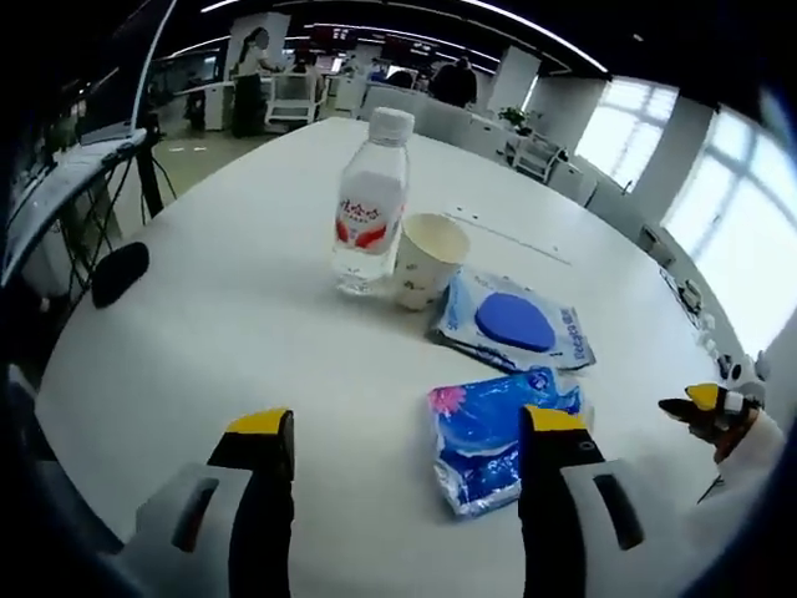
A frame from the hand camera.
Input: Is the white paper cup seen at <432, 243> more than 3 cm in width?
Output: Yes.
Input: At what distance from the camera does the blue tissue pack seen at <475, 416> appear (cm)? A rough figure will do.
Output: 19 cm.
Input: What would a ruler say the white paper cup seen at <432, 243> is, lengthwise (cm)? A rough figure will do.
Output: 10 cm.
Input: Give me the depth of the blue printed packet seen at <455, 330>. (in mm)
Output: 253 mm.
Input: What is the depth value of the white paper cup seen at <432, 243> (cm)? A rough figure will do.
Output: 25 cm.
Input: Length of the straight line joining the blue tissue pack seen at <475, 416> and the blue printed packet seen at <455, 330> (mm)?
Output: 90 mm.
